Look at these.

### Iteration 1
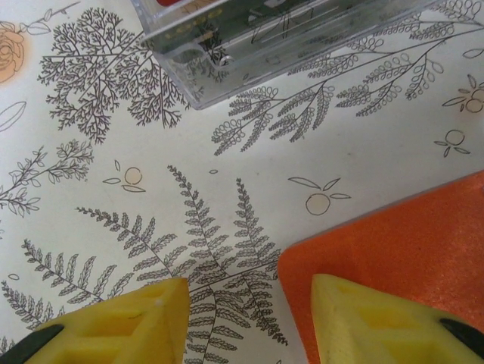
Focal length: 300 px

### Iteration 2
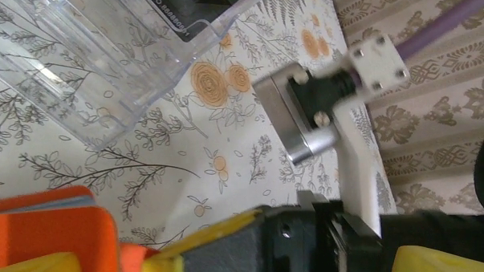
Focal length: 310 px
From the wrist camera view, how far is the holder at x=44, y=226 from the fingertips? 2.4 in, roughly.
